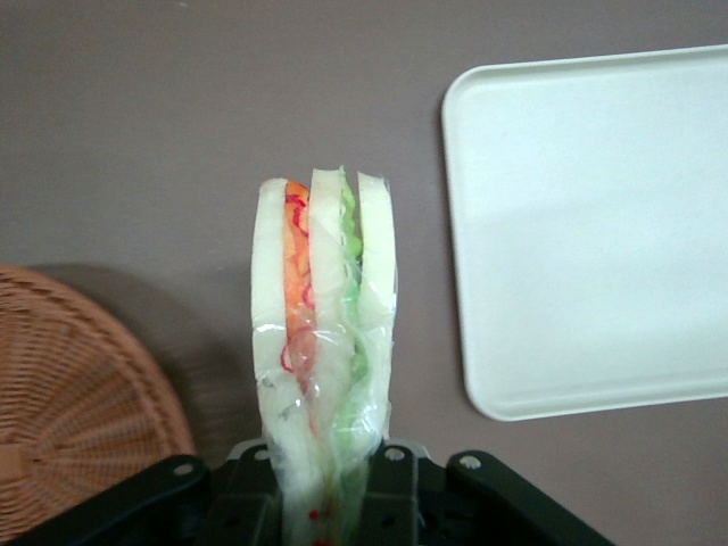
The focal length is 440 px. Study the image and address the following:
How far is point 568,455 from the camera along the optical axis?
1.148 ft

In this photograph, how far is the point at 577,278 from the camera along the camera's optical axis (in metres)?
0.341

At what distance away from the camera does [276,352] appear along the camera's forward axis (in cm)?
11.4

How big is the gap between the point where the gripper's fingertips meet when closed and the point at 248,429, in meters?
0.202

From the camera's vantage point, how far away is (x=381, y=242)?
0.125 meters

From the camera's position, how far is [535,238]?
1.109 feet

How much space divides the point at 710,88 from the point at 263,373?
1.327 feet

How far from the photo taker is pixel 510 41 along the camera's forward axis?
0.332 meters

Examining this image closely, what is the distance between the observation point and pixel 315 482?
0.105 m

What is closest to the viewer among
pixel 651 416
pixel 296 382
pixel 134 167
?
pixel 296 382

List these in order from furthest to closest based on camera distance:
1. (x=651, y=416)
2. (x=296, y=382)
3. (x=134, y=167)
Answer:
(x=651, y=416)
(x=134, y=167)
(x=296, y=382)

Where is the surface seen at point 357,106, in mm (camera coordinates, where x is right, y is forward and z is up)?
(-7, 331, 130)

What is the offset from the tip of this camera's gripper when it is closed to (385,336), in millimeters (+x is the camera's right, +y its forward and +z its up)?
(17, -46, 37)

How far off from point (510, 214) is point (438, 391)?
148 millimetres

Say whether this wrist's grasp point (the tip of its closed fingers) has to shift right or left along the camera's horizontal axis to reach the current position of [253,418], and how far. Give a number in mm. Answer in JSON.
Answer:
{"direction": "left", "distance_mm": 75}

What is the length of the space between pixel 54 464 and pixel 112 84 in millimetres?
282

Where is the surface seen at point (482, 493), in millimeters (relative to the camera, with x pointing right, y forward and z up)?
(26, 100, -49)

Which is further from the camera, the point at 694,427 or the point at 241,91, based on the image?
the point at 694,427

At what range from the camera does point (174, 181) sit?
12.98 inches

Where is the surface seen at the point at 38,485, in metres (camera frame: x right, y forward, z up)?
(-0.240, 0.320, -0.150)

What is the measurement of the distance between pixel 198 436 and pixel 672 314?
382mm

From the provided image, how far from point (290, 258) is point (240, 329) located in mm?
231

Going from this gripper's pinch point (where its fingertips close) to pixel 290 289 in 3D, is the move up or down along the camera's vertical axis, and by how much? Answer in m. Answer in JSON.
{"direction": "up", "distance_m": 0.050}

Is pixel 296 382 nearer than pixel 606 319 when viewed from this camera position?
Yes

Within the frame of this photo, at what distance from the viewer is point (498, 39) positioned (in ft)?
1.089

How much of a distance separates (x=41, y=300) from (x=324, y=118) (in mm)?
225
